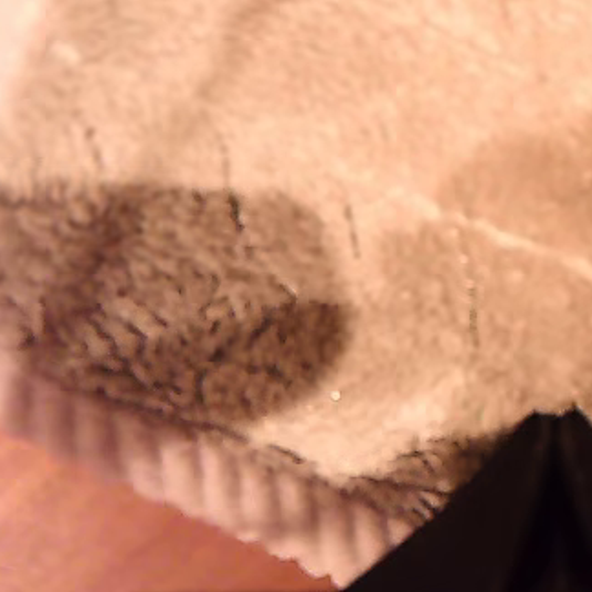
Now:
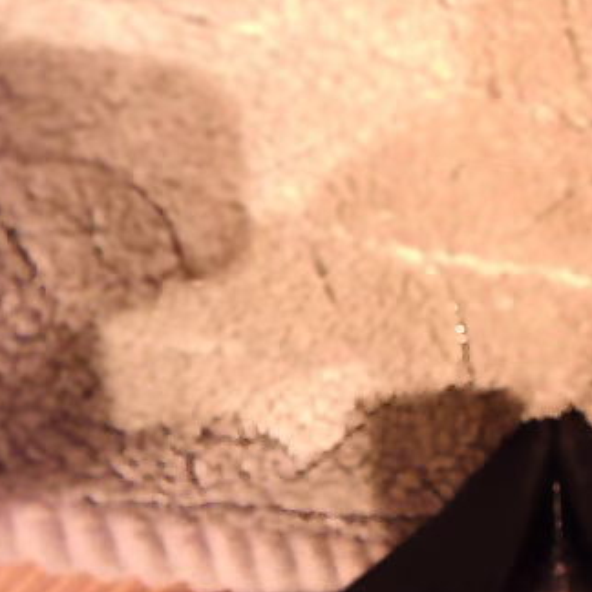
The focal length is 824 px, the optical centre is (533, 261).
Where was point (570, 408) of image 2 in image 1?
moved
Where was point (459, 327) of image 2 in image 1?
moved
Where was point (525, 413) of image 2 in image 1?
moved
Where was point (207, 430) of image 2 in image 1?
out of view
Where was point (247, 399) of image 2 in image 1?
out of view
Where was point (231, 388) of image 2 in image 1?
out of view
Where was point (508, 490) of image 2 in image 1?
on the gripper
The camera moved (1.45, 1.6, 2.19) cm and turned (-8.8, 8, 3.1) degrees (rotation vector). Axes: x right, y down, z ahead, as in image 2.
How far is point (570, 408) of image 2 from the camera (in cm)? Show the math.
Match in image 1: it moved, so can't triangulate
Estimated depth ≈ 12.6 cm
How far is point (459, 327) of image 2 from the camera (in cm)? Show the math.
Match in image 1: it moved, so can't triangulate
Estimated depth ≈ 11.7 cm
